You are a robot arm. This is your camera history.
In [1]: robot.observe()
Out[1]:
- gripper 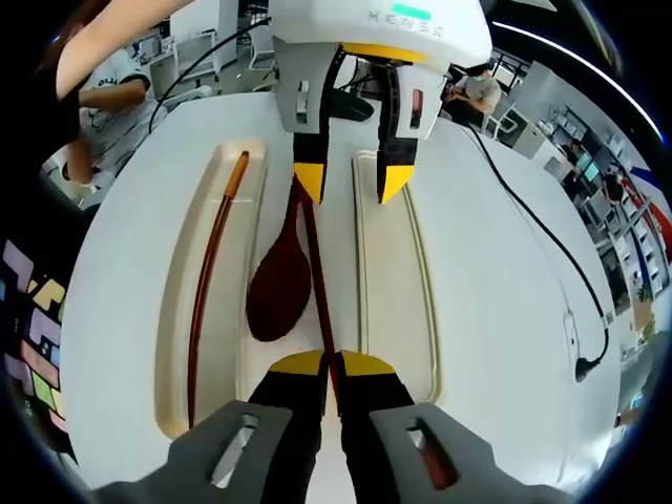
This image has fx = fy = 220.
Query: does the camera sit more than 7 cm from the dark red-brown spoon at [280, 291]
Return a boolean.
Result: True
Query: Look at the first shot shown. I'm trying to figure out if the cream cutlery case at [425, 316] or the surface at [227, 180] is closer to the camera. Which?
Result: The cream cutlery case at [425, 316].
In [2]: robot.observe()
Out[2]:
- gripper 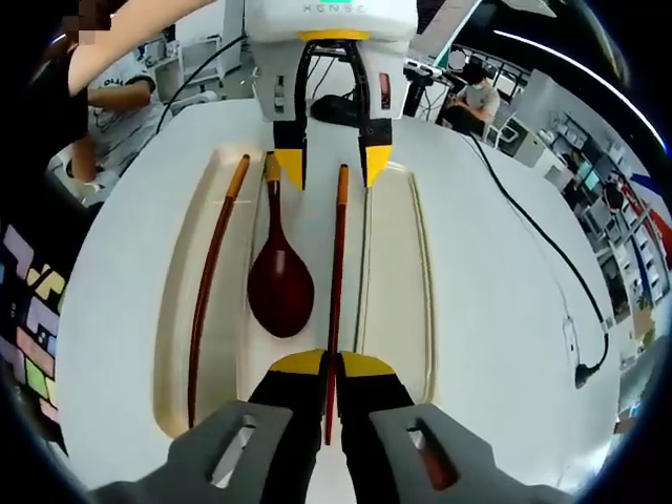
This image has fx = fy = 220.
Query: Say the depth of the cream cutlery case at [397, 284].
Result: Approximately 15.7 cm.
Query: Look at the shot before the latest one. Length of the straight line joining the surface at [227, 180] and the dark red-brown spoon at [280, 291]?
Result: Approximately 12.6 cm.
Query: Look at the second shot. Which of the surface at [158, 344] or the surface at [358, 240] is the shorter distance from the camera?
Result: The surface at [158, 344].
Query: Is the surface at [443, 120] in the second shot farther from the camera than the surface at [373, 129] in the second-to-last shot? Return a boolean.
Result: True
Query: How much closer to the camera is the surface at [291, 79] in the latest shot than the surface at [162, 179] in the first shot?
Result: 7.0 cm.
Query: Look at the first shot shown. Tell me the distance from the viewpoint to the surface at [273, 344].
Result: Approximately 12.0 cm.
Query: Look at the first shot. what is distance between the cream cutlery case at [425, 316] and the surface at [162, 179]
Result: Approximately 27.9 cm.
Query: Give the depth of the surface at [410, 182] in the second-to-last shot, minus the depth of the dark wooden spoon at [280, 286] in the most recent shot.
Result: 9.9 cm.
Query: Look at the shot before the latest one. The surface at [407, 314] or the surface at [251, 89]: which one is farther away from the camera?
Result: The surface at [251, 89].
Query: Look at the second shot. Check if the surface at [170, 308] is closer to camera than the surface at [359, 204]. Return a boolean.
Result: True
